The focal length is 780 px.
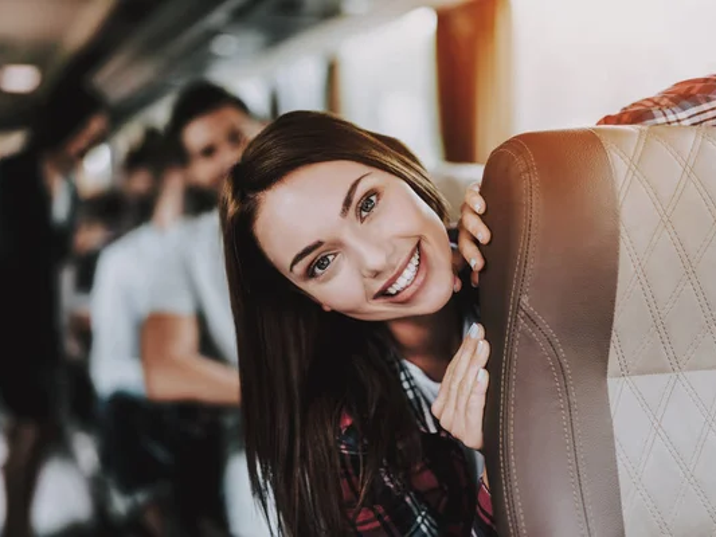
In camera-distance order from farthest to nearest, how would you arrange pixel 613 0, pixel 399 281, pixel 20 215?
pixel 20 215 > pixel 613 0 > pixel 399 281

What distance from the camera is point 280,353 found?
1472 millimetres

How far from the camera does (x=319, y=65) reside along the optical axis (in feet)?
11.2

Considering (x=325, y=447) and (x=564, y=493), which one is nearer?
(x=564, y=493)

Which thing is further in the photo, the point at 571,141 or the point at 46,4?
the point at 46,4

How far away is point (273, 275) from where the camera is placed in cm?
145

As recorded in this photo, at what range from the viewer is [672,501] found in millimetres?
1030

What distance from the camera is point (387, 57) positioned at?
341 cm

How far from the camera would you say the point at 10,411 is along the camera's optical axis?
3.18 m

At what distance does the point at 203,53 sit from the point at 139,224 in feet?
2.58

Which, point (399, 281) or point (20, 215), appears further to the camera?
point (20, 215)

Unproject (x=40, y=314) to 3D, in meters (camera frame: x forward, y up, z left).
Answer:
(3.27, -0.19, 1.33)

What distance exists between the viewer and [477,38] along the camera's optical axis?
10.3 feet

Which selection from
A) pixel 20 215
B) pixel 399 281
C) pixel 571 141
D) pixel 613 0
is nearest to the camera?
pixel 571 141

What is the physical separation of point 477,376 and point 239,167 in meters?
0.61

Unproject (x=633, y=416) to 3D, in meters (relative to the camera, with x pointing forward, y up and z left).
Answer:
(1.02, -0.19, -0.36)

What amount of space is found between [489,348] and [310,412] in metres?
0.48

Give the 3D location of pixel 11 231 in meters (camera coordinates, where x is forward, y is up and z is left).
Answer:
(3.15, 0.15, 1.40)

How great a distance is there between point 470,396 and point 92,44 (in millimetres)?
2813

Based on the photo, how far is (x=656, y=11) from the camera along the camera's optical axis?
8.04 ft

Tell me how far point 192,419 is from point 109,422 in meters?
0.51

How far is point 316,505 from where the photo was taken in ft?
4.59

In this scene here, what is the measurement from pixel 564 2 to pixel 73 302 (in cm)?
228
